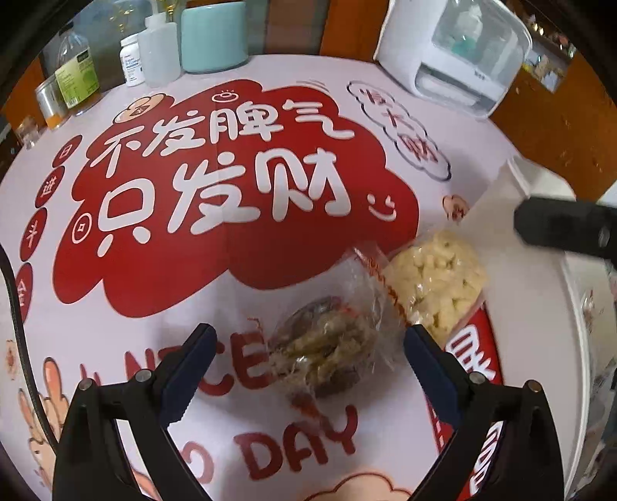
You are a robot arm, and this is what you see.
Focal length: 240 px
* **closer: point (410, 134) or point (253, 169):** point (253, 169)
* **point (201, 245) camera distance:** 14 cm
* **deeper of point (390, 391) and point (168, 199):** point (168, 199)
* **distance from camera to point (266, 435):** 10 cm
* **point (201, 245) to point (253, 169) dist:** 7 cm
